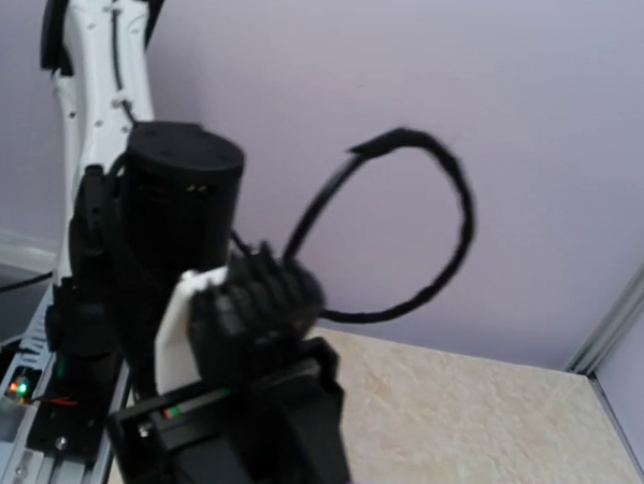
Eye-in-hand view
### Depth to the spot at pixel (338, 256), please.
0.76 m.

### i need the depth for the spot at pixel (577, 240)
0.77 m.

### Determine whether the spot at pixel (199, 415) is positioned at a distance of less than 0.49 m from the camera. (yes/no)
Yes.

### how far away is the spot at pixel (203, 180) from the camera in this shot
0.23 m.

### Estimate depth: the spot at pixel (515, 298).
0.83 m.

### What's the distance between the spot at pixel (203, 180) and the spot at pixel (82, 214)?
0.13 m.

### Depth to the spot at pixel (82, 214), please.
0.31 m.

